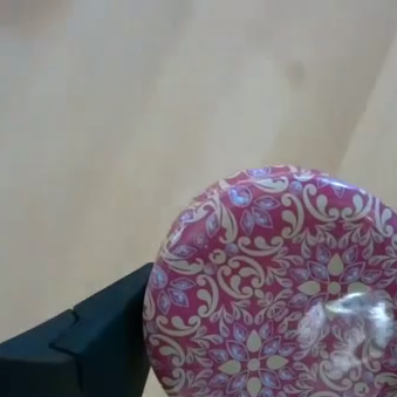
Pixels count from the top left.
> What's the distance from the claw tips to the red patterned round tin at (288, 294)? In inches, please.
1.3 inches.
